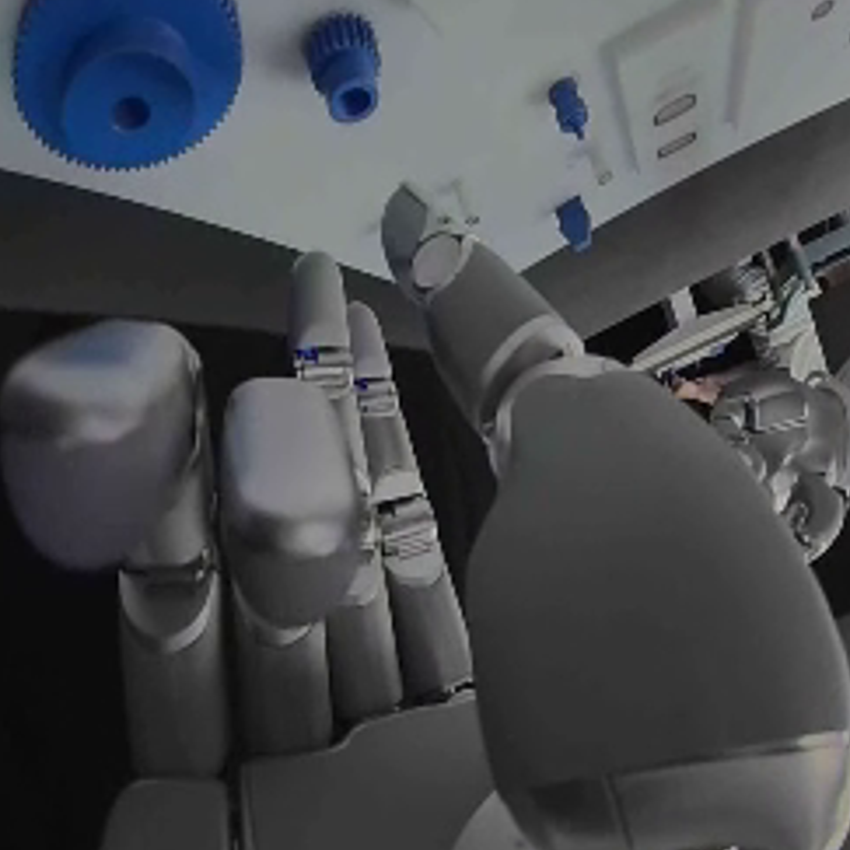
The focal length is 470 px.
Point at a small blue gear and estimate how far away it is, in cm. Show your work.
Pixel: (344, 57)
Edge pixels: (342, 15), (342, 120)
Size in the image = 120 − 15 = 105 px
Actual size ≈ 2.6 cm
Depth = focal length × actual size / size in the image = 470 × 2.6 / 105 = 11.6 cm
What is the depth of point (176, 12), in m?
0.08
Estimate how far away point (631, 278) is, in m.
0.52
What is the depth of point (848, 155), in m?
0.36
